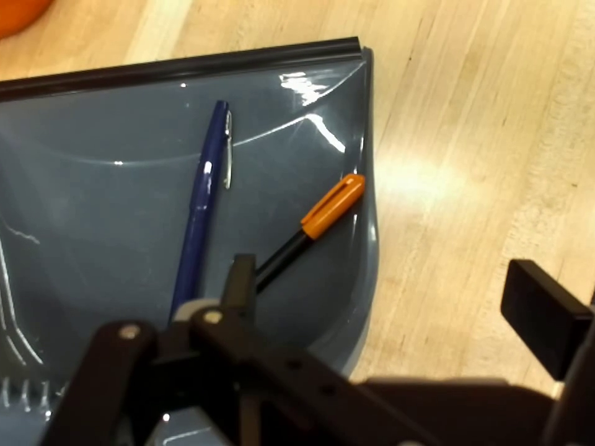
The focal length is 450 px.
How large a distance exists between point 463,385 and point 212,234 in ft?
0.597

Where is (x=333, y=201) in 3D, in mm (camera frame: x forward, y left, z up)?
(242, -19, 12)

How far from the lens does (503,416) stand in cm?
8.5

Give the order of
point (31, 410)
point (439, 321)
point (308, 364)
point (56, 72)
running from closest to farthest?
1. point (308, 364)
2. point (31, 410)
3. point (439, 321)
4. point (56, 72)

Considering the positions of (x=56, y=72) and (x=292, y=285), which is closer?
(x=292, y=285)

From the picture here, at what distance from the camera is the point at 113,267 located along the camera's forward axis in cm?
25.7

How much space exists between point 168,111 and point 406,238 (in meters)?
0.153

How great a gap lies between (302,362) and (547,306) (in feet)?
0.274

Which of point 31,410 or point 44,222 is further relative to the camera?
point 44,222

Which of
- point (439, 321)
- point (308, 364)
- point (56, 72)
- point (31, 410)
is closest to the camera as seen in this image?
point (308, 364)

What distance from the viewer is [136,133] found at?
0.860 feet

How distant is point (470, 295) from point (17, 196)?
0.859ft

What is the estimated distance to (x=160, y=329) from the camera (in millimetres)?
252

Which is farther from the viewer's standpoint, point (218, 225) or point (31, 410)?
point (218, 225)

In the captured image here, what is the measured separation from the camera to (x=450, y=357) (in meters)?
0.242

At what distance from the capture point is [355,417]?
7.4 cm

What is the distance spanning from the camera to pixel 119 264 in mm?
257

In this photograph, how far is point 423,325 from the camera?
24.5 cm

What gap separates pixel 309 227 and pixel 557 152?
0.463 feet

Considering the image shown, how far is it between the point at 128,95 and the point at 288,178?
0.349 ft

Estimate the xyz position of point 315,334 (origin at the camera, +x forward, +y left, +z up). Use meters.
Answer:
(0.245, -0.010, -0.060)

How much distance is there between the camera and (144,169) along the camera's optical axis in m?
0.260

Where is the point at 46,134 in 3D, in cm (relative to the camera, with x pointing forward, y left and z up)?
(26.6, 14.6, 5.2)
